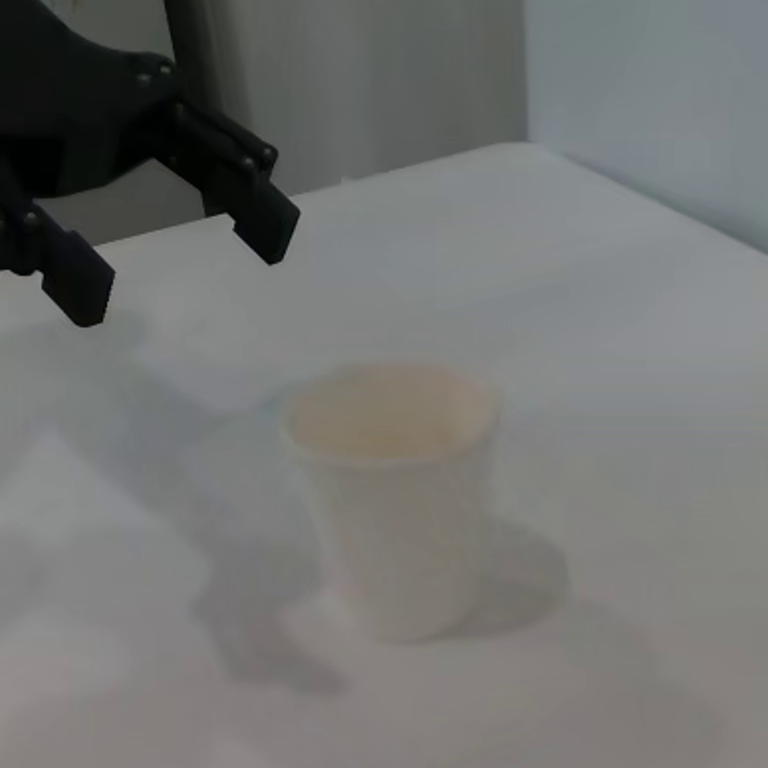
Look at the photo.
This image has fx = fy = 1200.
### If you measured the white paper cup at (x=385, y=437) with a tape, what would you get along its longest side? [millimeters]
About 99 mm

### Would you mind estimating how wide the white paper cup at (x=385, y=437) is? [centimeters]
About 6 cm

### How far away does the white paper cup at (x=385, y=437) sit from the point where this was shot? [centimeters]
About 43 cm

